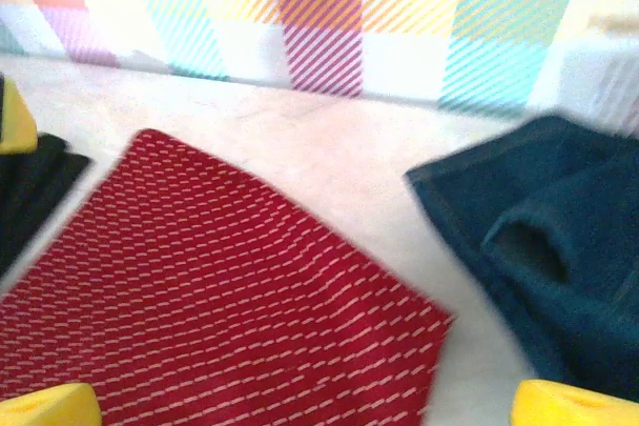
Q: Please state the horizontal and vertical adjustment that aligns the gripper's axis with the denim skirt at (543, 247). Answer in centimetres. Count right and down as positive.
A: [12.6, 2.2]
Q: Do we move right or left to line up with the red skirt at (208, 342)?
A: left
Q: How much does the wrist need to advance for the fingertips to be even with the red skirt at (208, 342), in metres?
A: 0.202
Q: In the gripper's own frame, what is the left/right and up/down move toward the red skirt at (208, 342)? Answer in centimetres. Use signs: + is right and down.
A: [-7.6, 14.6]
